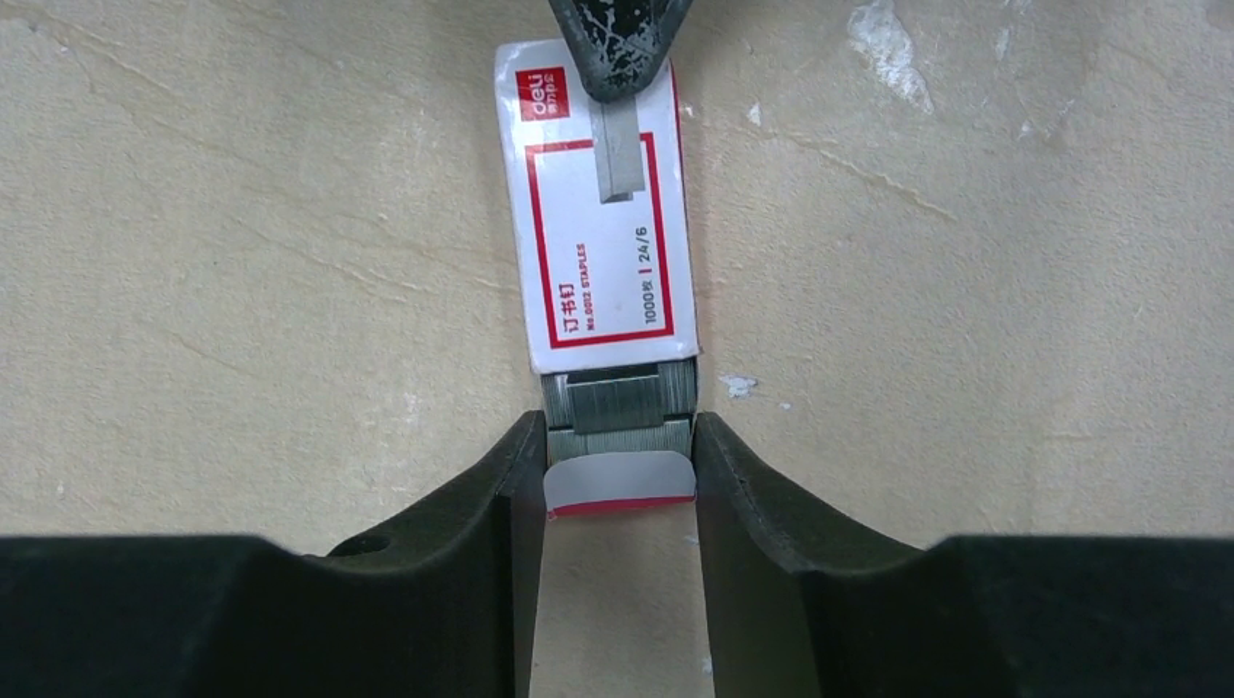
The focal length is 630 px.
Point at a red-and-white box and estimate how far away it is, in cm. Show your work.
Location: (601, 250)
Opposite edges: (585, 93), (615, 365)
Span in pixels = √((615 − 585)² + (365 − 93)²) = 274 px
Real span ≈ 5.7 cm
Depth = focal length × real span / span in pixels = 630 × 5.7 / 274 = 13.1 cm
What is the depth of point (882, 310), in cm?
15.1
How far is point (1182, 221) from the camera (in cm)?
15.0
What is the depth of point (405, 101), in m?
0.15
